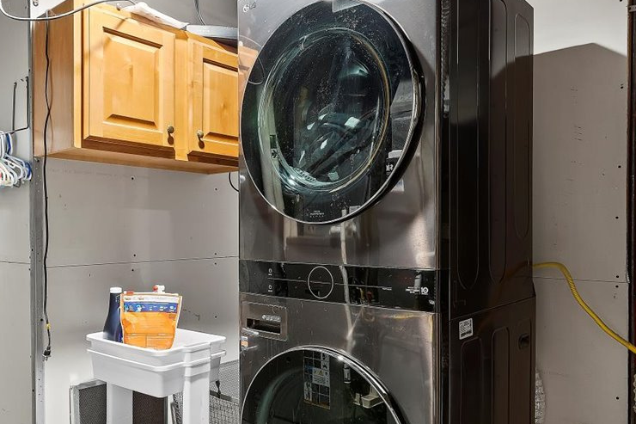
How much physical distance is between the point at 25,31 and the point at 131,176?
2.40ft

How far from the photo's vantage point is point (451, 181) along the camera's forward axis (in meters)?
1.39

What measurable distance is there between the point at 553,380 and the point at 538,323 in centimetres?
22

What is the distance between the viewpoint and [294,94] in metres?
1.62

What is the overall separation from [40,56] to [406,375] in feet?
6.14

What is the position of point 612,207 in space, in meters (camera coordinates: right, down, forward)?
(1.04, -0.01, 1.98)

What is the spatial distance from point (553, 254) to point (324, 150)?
42.2 inches

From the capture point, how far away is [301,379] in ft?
5.16

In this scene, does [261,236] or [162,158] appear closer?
[261,236]

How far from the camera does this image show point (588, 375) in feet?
6.59

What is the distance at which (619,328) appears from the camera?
76.4 inches

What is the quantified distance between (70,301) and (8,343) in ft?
1.08

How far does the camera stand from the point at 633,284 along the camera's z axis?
1987 mm

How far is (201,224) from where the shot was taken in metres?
2.92

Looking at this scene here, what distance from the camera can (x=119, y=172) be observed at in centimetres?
252

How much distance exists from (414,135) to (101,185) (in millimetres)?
1615

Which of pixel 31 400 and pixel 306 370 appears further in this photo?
pixel 31 400

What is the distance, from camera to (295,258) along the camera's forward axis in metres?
1.59

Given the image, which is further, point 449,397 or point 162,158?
point 162,158

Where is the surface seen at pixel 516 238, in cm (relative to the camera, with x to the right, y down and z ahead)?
(62, 9, 175)

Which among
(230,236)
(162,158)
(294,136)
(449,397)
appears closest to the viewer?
(449,397)

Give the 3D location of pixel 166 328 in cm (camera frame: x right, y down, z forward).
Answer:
(-60, 46, 213)

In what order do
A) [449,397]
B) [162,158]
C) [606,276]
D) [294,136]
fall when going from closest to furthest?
[449,397] < [294,136] < [606,276] < [162,158]
